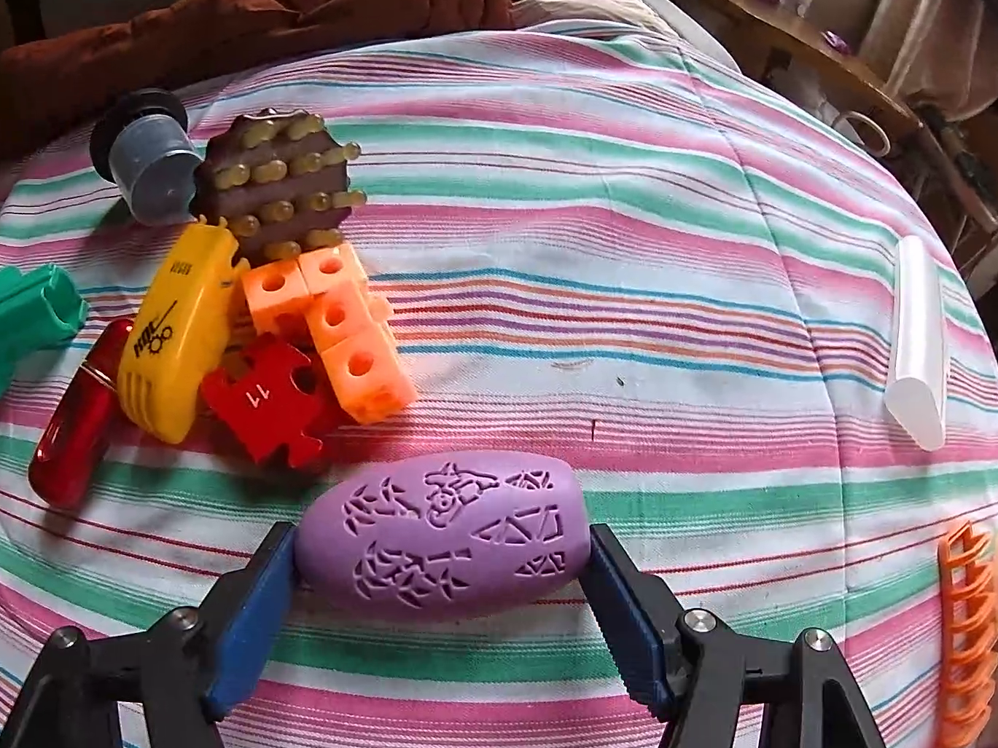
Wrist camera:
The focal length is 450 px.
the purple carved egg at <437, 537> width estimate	1.6 inches
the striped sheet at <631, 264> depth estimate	6.3 inches
